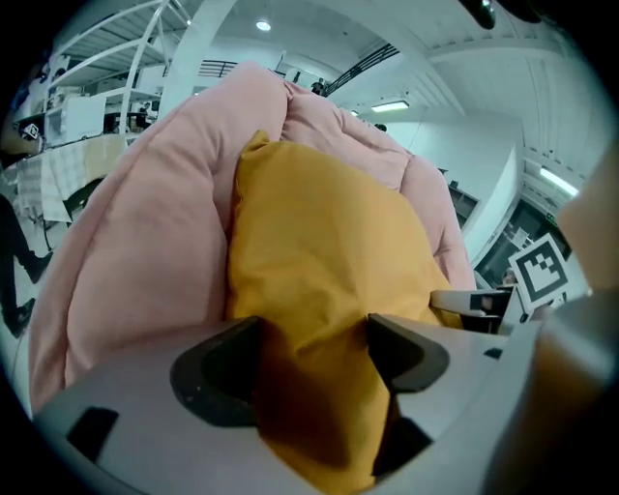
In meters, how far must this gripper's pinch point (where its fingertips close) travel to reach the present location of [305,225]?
0.072

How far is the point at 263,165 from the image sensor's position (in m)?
0.148

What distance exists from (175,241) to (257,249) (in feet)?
0.217

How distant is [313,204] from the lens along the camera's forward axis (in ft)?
0.416

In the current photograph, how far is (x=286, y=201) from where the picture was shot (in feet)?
0.415

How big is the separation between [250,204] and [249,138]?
0.415 feet

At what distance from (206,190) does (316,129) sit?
24.3 centimetres

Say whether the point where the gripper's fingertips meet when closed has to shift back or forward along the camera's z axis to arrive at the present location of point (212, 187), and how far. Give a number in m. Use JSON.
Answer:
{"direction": "forward", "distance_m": 0.029}

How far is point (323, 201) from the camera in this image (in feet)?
0.421

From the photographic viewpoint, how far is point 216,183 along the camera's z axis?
0.475 ft

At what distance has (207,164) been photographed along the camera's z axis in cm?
12.8

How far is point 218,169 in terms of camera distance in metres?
0.143

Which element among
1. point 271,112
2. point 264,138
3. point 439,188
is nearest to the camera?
point 264,138

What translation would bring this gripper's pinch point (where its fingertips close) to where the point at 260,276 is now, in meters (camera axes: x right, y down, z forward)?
(-0.045, -0.030, -0.006)

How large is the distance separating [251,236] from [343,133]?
0.299 metres

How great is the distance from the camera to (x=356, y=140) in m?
0.277

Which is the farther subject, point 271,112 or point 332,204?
point 271,112

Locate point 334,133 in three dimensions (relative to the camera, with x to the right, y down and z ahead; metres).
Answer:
(0.047, -0.232, 0.257)

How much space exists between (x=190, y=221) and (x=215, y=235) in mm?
30

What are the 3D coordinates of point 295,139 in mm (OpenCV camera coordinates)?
(-31, -206, 245)

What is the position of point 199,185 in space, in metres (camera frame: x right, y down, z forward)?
(-0.113, -0.062, 0.121)

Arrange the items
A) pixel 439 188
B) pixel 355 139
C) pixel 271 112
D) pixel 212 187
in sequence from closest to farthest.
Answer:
pixel 212 187, pixel 271 112, pixel 355 139, pixel 439 188

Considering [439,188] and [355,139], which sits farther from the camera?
[439,188]

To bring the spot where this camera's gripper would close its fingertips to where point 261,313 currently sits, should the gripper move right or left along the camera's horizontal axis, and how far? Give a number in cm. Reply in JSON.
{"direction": "left", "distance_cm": 4.5}

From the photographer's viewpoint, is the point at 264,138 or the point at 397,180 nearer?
the point at 264,138

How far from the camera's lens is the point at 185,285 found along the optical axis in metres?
0.086

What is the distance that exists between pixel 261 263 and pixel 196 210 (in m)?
0.082
